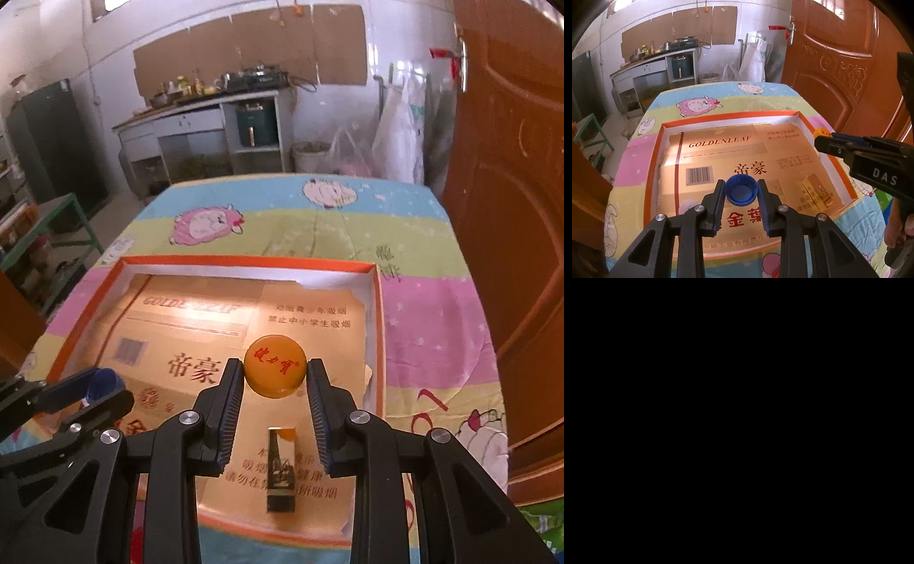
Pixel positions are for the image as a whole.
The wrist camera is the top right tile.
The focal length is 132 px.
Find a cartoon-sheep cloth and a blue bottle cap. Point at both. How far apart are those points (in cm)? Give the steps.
Cartoon-sheep cloth: pixel (699, 106), depth ~ 32.7 cm
Blue bottle cap: pixel (740, 190), depth ~ 11.6 cm
Offset across the image ~ 18.8 cm
Depth offset = 32.7 - 11.6 = 21.1 cm
Distance = sqrt(offset across the image**2 + depth offset**2) = sqrt(18.8**2 + 21.1**2) = 28.3 cm
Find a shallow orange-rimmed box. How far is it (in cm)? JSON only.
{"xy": [654, 154], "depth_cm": 17.5}
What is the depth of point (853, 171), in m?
0.063
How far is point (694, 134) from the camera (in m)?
0.244
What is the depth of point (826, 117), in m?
0.576
